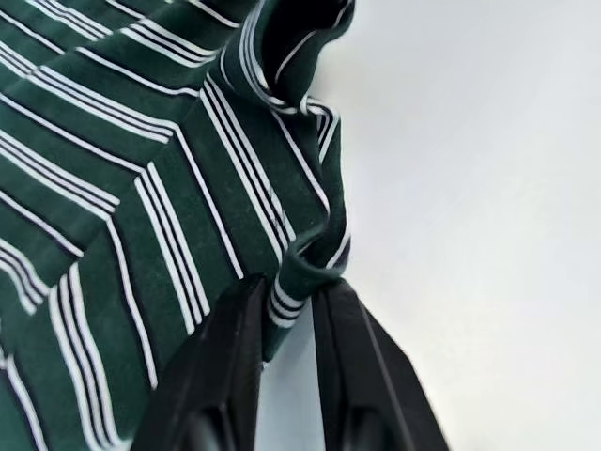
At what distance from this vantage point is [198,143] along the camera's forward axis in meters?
0.125

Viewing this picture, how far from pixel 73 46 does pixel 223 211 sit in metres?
0.126

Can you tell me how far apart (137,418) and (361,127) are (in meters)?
0.141

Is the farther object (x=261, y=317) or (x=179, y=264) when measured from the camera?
(x=179, y=264)

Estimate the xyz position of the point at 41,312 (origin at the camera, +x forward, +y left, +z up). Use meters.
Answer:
(0.116, 0.106, -0.027)

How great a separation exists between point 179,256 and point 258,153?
0.052m

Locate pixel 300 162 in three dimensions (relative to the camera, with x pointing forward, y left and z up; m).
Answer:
(0.112, 0.000, 0.033)

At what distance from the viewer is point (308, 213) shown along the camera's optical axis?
10.7cm

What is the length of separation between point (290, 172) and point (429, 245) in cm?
6.2

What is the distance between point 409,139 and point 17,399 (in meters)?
0.192

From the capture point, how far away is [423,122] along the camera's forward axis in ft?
0.406

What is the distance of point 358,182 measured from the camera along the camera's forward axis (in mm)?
120

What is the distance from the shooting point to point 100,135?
5.28 inches

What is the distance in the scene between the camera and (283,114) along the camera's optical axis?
0.377 feet

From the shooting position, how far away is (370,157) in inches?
4.81

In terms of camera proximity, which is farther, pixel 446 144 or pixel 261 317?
pixel 446 144

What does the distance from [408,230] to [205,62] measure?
0.400ft

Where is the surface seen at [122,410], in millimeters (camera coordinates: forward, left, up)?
(103, 63, -59)

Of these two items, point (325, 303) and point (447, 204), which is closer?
point (325, 303)

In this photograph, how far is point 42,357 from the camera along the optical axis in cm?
11.3

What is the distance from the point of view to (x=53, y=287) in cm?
11.8
